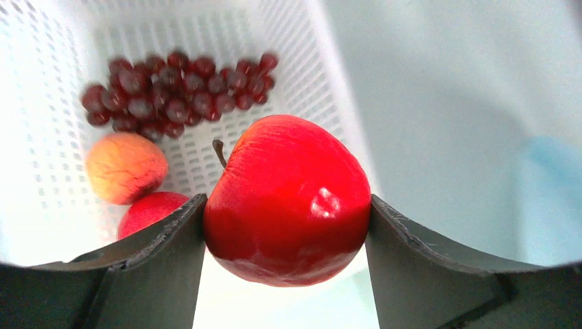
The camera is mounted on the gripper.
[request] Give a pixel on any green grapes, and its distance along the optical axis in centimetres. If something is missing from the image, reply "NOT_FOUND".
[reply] NOT_FOUND
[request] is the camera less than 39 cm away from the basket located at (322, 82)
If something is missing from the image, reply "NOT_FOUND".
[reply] Yes.
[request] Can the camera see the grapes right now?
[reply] Yes.
